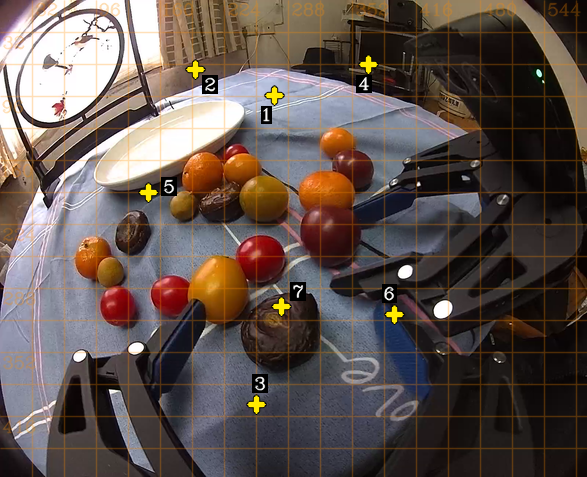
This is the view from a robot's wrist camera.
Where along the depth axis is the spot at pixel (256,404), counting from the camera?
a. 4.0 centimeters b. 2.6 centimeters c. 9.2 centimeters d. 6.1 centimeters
c. 9.2 centimeters
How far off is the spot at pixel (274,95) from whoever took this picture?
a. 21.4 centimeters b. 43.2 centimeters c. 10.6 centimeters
b. 43.2 centimeters
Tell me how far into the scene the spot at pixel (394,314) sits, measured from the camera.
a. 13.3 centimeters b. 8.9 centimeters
b. 8.9 centimeters
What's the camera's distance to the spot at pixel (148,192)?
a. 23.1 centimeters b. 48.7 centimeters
a. 23.1 centimeters
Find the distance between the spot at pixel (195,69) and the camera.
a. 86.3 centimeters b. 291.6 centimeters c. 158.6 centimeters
a. 86.3 centimeters
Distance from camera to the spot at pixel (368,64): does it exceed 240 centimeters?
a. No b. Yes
a. No
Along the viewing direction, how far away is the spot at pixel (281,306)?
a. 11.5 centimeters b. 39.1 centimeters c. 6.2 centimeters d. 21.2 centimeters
a. 11.5 centimeters
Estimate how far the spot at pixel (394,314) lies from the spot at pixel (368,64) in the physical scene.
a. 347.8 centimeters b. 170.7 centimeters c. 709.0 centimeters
b. 170.7 centimeters
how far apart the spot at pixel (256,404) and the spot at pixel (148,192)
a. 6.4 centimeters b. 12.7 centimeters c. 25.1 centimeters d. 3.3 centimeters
c. 25.1 centimeters
